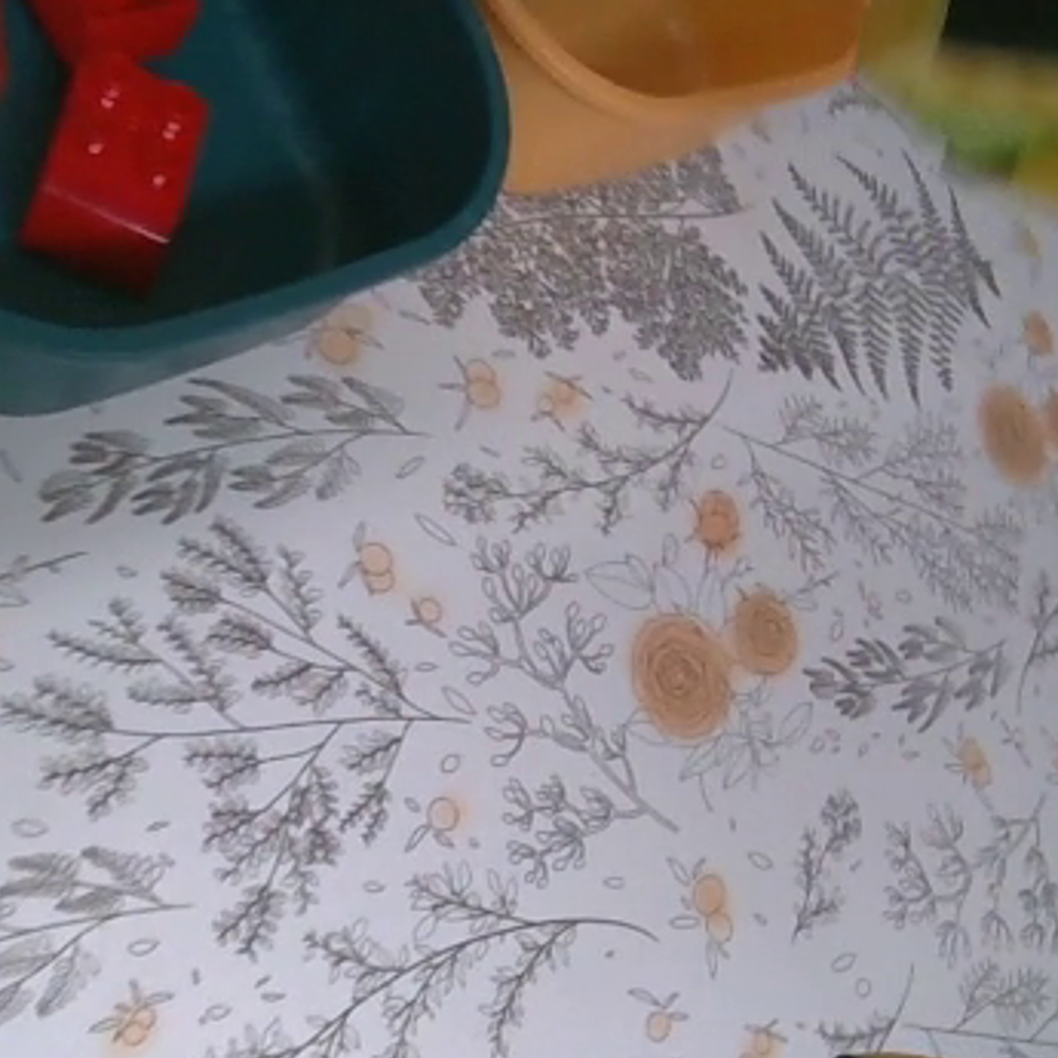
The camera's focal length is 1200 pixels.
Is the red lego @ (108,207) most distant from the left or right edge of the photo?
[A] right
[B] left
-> [A]
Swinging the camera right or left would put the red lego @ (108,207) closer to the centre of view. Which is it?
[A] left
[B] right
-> [A]
